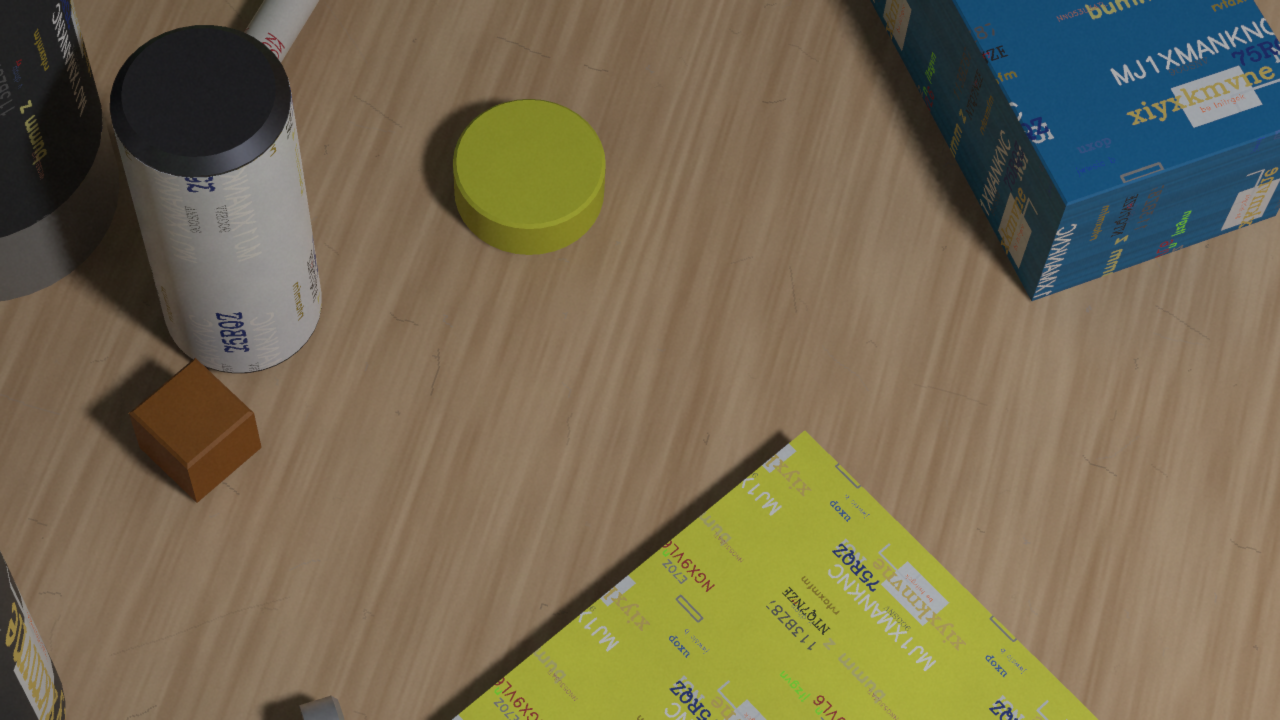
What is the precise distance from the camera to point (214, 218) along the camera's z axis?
0.762m

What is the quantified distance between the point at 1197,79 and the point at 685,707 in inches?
10.59

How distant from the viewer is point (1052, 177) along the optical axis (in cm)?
82.8

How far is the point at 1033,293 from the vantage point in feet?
2.874

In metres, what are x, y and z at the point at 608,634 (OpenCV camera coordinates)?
(-0.010, 0.086, 0.804)

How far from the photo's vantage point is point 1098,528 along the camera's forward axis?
0.843 meters

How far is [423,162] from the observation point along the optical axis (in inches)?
35.34

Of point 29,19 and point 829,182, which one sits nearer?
point 29,19

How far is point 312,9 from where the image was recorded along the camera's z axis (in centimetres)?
91.6

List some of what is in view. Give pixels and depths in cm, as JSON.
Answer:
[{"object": "can", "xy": [219, 195], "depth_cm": 75.2}]

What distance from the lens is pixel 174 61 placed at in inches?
29.67

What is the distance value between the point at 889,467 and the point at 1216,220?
0.482 ft

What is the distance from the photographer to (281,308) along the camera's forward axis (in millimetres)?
825

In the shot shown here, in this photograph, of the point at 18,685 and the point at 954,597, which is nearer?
the point at 18,685

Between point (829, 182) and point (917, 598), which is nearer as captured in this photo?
point (917, 598)

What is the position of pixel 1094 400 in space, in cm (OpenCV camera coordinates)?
(15.4, 1.4, 86.4)

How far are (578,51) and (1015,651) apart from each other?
27.3cm

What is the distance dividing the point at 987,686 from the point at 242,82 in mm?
295
